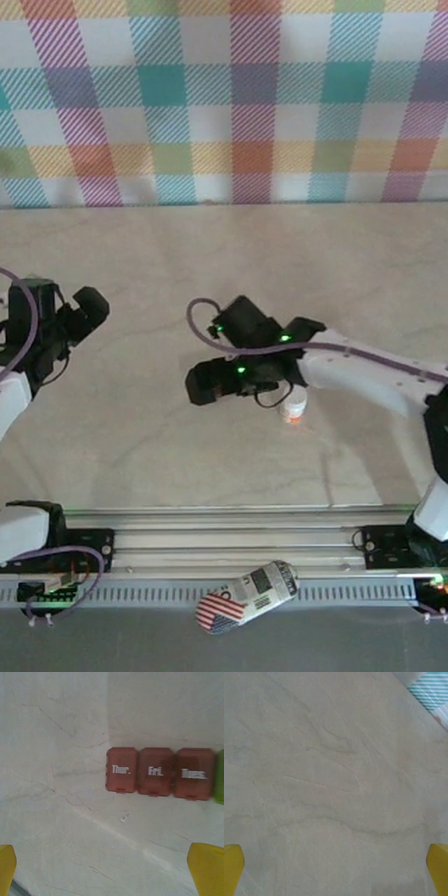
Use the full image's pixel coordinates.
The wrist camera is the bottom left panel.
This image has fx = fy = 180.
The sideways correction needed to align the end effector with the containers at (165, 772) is 5.2 cm to the right.
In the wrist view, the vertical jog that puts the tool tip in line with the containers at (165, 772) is 1.6 cm up.
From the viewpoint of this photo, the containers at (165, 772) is 14.7 cm away.
